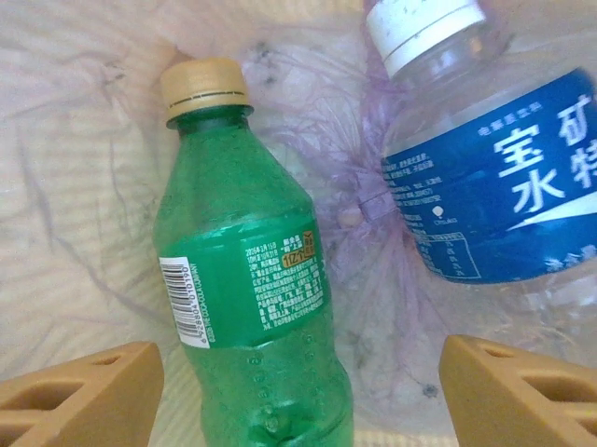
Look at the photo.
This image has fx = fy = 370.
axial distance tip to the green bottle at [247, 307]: 2.8 centimeters.
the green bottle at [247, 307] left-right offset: Left 1.7 centimeters.
